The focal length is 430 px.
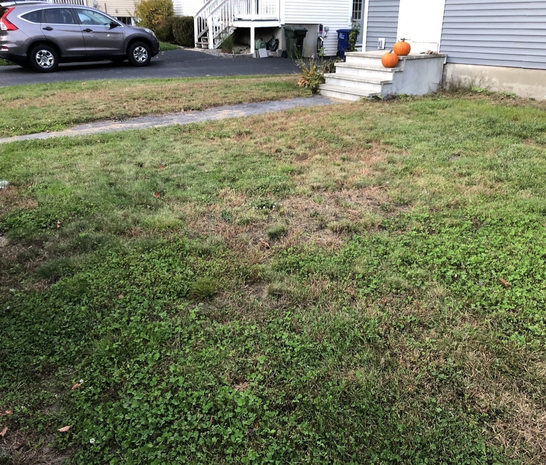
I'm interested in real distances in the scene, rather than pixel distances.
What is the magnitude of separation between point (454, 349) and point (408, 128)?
4.94m

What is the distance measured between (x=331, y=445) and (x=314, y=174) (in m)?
3.32

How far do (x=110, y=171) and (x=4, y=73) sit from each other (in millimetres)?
9590

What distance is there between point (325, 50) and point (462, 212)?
16932 mm

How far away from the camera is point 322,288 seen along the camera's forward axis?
278 cm

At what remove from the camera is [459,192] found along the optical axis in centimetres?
418

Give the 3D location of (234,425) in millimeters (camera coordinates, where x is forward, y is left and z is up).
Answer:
(1889, 169, -850)

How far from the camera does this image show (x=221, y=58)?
15852 mm

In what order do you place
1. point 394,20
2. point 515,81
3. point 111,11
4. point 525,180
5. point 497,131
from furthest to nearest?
point 111,11 > point 394,20 > point 515,81 > point 497,131 > point 525,180

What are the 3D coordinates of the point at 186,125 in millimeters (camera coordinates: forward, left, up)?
(6805, 1371, 1703)

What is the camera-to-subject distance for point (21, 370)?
7.14 feet

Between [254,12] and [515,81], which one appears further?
[254,12]

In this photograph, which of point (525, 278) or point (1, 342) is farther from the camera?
point (525, 278)

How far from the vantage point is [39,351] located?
7.54ft

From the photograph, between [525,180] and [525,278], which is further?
[525,180]

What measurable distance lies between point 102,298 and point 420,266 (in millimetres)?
2135

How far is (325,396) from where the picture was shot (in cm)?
201

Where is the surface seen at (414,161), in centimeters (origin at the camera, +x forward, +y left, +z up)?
(509, -169, 85)

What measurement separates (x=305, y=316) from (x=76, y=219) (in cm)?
231

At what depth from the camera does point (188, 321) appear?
250 cm

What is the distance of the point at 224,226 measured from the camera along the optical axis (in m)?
3.62

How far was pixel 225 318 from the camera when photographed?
254 cm

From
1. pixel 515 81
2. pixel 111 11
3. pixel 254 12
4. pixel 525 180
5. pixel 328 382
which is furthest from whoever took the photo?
pixel 111 11
